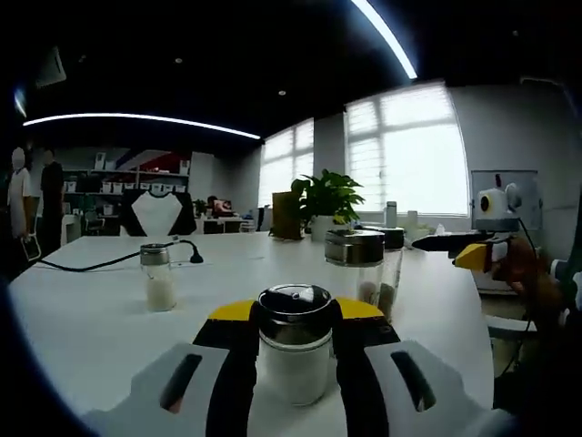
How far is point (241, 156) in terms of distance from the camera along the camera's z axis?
16.231 feet

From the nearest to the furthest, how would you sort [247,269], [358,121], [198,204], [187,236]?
1. [247,269]
2. [187,236]
3. [358,121]
4. [198,204]

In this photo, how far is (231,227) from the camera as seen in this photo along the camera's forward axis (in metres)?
3.255

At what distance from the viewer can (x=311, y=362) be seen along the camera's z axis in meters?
0.091

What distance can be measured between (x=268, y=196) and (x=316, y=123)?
1.839m

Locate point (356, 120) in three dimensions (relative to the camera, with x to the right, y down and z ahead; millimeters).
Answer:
(903, -1439, 2542)

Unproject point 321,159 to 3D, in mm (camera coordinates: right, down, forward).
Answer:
(398, -918, 3018)

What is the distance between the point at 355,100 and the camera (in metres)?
2.479

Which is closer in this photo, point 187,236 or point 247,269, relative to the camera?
point 247,269

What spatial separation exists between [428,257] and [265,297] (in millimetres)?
651

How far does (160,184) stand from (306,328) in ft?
16.420

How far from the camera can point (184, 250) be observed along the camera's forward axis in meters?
0.571

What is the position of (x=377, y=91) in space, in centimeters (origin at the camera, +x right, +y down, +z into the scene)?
(117.1, -180.4, 217.3)

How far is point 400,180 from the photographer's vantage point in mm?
2116

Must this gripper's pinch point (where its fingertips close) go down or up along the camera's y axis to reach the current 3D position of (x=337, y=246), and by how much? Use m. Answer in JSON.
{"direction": "up", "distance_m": 0.026}

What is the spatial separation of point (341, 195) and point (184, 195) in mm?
896

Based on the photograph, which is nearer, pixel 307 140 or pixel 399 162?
pixel 399 162

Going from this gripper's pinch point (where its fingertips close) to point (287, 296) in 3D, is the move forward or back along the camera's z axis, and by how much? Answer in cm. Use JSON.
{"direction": "back", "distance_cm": 1.8}

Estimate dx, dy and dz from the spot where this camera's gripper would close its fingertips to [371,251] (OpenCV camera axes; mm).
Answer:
(62, -22, 20)

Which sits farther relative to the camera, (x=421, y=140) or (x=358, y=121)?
(x=358, y=121)

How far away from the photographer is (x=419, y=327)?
17.2cm

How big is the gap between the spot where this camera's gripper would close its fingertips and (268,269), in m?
0.344

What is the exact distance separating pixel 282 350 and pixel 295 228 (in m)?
0.889

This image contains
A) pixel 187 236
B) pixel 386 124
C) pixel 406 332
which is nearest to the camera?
pixel 406 332

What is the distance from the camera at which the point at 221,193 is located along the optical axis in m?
4.901

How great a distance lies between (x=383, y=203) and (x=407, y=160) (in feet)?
2.118

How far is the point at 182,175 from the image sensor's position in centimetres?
413.0
